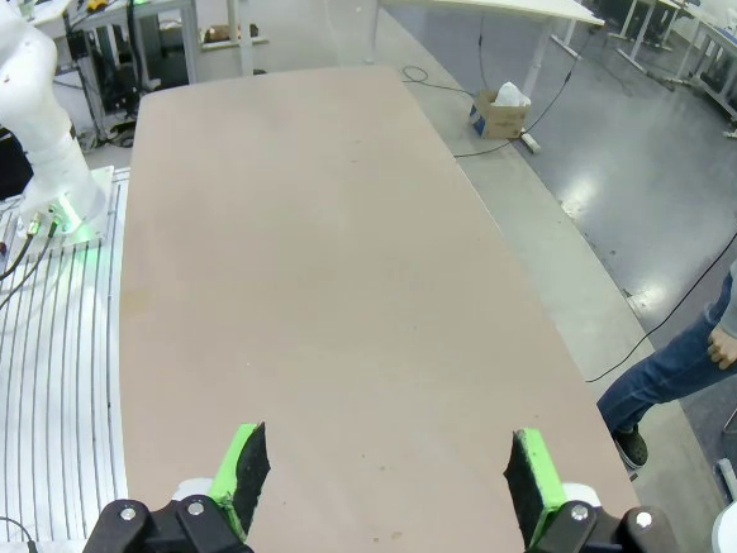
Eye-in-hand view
Prompt: Judging by depth only, is the surface at (341, 55) nearer to the viewer than the surface at (113, 36)?
A. No B. Yes
Response: A

Prompt: camera-to-surface at (305, 27) minus camera-to-surface at (575, 218)?
A. 1.1m B. 0.3m C. 0.6m
Response: A

Prompt: How far does the camera sit from the surface at (32, 56)?
A. 0.3m B. 0.2m C. 0.6m
Response: C

Prompt: Let me know the depth of the surface at (237, 370).
A. 0.5m B. 1.1m
Response: A

Prompt: From this vantage point, how far off is the surface at (269, 399)?
A. 0.5m B. 0.8m C. 0.3m D. 0.2m
Response: A

